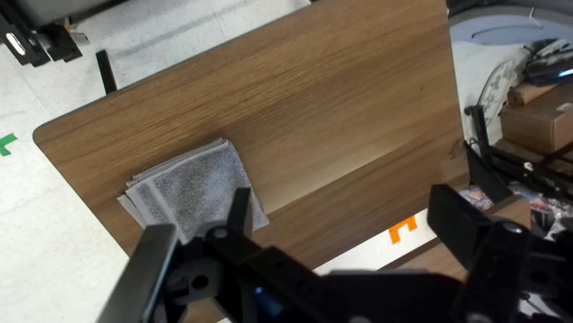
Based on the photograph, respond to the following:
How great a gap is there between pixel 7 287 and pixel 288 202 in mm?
1225

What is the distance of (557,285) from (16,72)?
1243mm

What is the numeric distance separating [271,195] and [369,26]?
1.011 ft

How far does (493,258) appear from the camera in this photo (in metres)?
0.09

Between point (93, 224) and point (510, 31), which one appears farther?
point (93, 224)

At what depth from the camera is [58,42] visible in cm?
38.6

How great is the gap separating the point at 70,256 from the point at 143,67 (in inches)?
28.90

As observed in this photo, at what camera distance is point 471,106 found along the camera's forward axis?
166.8 centimetres

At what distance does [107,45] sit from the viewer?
1.00m

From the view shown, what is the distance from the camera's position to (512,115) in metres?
1.69

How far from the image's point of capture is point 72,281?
1232 millimetres

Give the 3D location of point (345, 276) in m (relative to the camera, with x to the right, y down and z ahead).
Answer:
(0.017, 0.033, 0.096)

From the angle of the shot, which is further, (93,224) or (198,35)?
(93,224)

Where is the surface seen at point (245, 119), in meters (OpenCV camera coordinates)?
(-0.064, -0.066, 0.496)

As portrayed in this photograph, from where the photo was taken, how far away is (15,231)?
1103mm

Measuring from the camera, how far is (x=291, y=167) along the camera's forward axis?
546mm

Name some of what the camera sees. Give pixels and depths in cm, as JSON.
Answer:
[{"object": "towel", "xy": [196, 186], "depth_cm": 48.6}]

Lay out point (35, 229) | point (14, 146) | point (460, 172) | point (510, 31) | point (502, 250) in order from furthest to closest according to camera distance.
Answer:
1. point (35, 229)
2. point (14, 146)
3. point (510, 31)
4. point (460, 172)
5. point (502, 250)
